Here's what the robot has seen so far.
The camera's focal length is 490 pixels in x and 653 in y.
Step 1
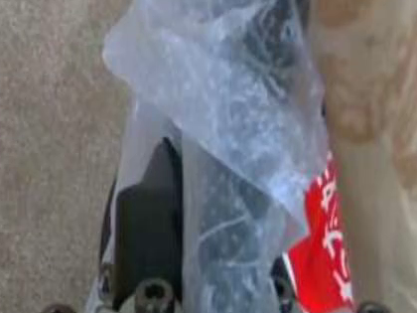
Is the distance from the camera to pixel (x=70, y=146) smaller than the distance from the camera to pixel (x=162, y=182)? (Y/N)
N.

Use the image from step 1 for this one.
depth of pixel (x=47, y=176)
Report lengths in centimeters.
39.6 cm.

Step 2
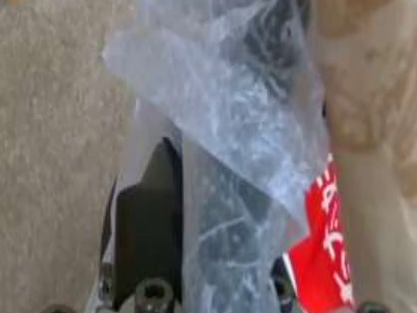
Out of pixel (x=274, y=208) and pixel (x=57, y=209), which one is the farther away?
Pixel (x=57, y=209).

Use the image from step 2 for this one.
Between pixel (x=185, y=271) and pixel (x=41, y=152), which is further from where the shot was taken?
Pixel (x=41, y=152).

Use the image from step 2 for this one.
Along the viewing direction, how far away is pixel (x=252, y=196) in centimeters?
10.5 cm.

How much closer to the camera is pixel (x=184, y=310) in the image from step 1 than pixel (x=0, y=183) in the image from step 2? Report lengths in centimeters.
32.3 cm.

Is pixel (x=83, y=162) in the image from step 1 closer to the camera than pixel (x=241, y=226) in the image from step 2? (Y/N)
N.

